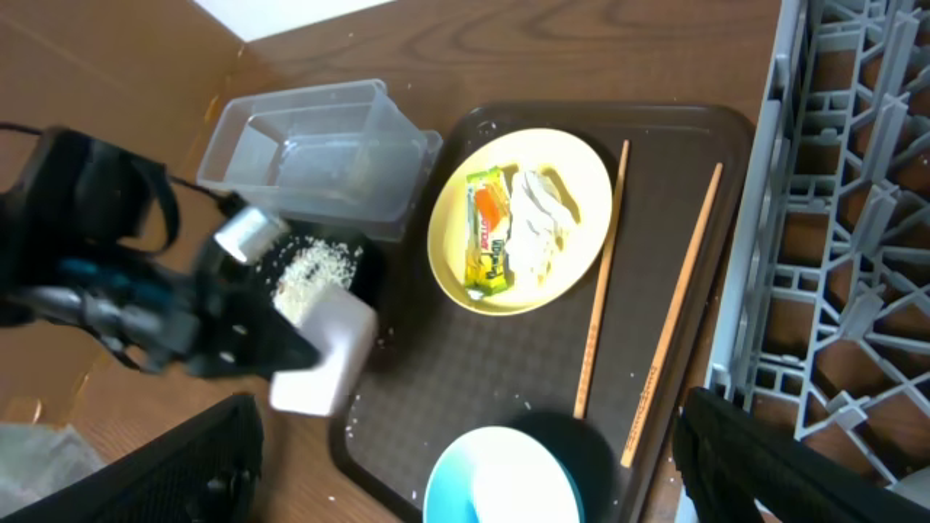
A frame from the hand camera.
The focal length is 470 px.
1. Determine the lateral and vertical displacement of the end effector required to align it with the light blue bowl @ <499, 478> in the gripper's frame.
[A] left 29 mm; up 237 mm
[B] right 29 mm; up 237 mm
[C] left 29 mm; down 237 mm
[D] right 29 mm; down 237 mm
[D]
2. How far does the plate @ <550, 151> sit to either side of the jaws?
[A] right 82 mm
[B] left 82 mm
[A]
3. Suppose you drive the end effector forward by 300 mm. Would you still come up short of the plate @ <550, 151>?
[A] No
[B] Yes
[B]
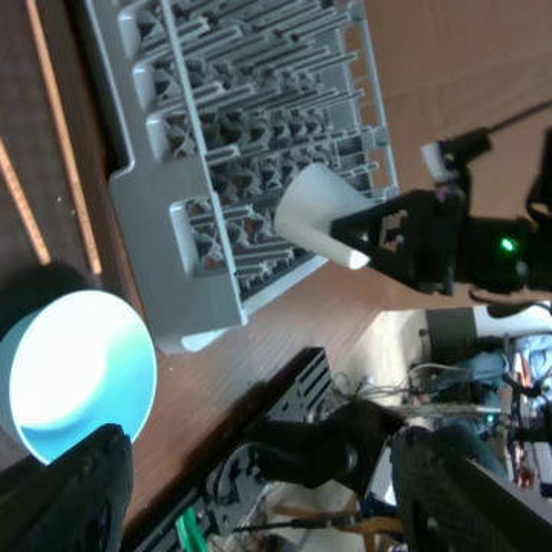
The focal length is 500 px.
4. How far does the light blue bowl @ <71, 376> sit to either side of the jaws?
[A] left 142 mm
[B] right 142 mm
[A]
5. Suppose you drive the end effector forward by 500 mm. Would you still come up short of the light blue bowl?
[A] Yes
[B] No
[B]
